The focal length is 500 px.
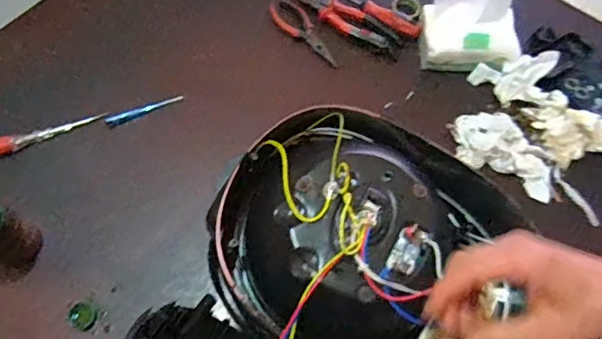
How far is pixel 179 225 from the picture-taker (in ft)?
2.261

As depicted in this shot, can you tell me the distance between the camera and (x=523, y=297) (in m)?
0.356

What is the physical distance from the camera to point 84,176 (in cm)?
70.2

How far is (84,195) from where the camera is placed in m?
0.695

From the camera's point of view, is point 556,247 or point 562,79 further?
point 562,79

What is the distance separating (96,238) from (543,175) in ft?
2.070

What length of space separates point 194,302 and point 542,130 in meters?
0.555

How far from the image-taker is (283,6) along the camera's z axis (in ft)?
2.679

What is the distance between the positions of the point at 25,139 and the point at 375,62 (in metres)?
0.530

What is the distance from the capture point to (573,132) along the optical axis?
73.4 cm

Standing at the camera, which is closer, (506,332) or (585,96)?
(506,332)

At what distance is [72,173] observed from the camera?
701 millimetres

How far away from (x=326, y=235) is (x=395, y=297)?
85 mm

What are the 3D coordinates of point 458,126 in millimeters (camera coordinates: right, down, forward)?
(232, -63, 738)

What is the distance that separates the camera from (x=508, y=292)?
35.8cm

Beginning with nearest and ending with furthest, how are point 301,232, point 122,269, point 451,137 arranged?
point 301,232, point 122,269, point 451,137

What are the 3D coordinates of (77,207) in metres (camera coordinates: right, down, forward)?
(-0.309, 0.052, 0.687)

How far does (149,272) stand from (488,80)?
57.4 centimetres

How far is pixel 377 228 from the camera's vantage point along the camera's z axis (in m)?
0.480

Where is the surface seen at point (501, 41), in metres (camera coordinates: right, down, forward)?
(0.304, -0.193, 0.757)

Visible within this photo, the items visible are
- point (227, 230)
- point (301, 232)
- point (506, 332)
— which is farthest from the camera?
point (227, 230)

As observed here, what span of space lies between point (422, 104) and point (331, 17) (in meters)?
0.203

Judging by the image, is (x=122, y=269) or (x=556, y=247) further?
(x=122, y=269)
